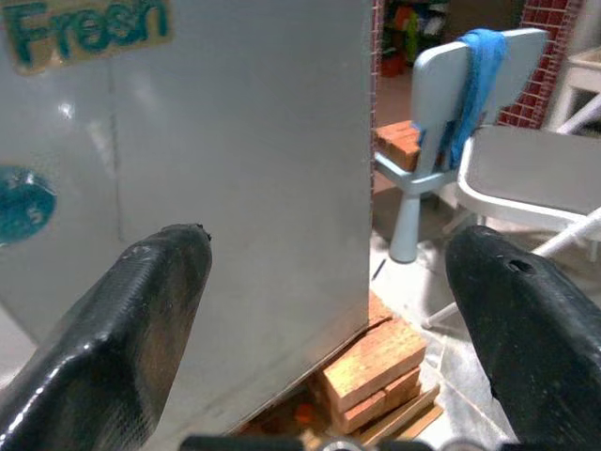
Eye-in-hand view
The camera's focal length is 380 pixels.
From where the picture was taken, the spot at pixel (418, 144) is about 39.9 inches away.
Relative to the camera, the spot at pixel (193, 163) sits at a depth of 14.8 inches.
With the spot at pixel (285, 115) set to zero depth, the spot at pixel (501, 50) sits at 17.4 inches.
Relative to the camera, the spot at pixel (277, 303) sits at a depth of 22.0 inches.
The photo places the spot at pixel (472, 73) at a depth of 34.3 inches.
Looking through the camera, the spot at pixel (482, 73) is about 34.0 inches away.
